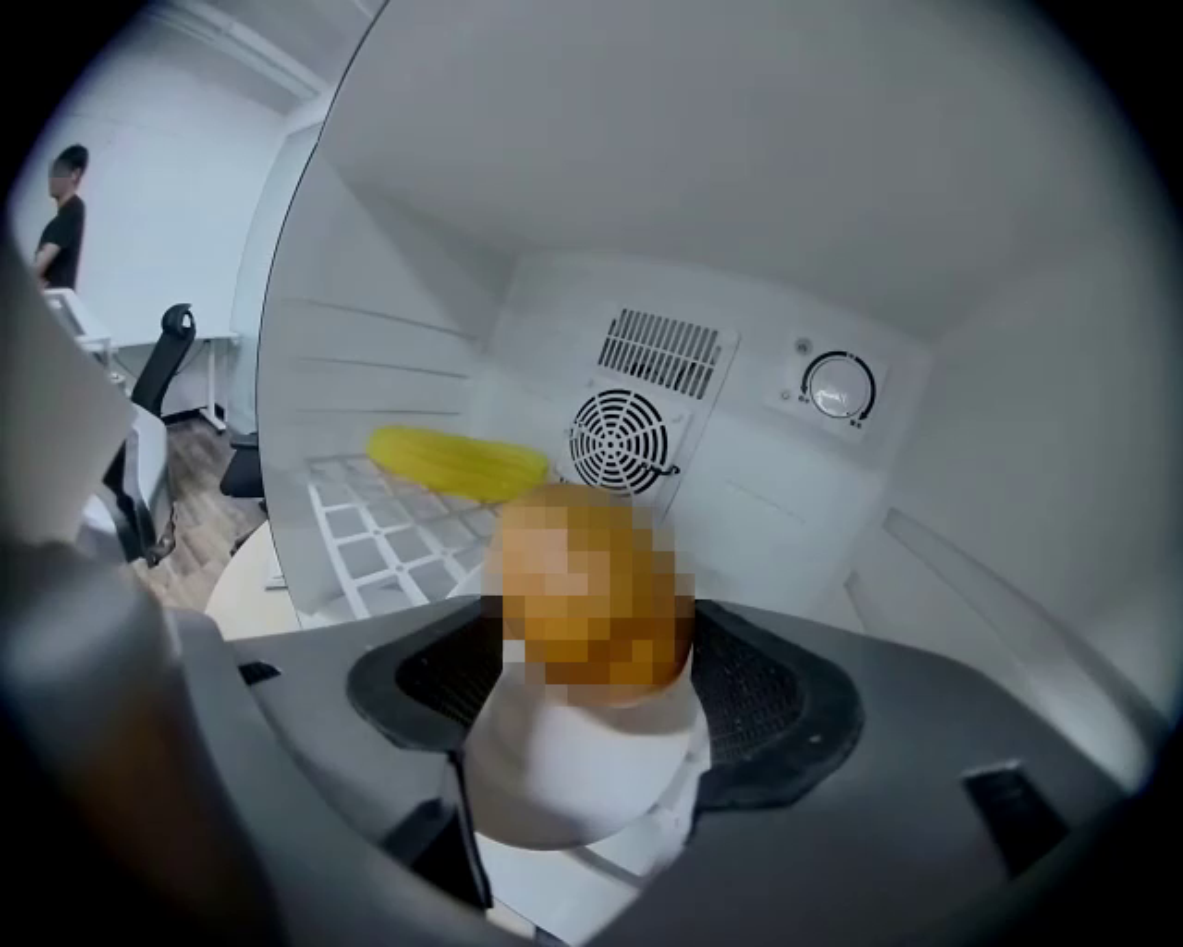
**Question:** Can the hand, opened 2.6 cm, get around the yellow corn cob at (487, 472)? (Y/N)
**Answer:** N

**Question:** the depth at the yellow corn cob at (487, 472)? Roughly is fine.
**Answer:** 21 cm

